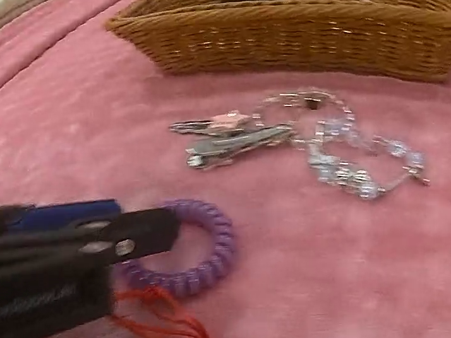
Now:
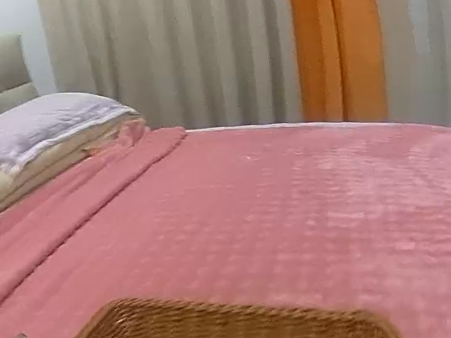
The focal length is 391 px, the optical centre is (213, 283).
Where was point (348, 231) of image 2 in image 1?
out of view
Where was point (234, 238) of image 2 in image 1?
out of view
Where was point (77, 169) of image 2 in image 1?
out of view
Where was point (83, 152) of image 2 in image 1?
out of view
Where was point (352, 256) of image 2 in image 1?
out of view
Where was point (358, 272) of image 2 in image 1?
out of view
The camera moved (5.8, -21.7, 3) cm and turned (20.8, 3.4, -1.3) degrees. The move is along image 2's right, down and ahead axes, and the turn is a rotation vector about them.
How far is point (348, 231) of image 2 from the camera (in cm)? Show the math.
In image 1: out of view, so can't triangulate
Depth ≈ 56.5 cm
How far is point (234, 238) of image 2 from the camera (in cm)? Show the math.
In image 1: out of view, so can't triangulate
Depth ≈ 59.7 cm
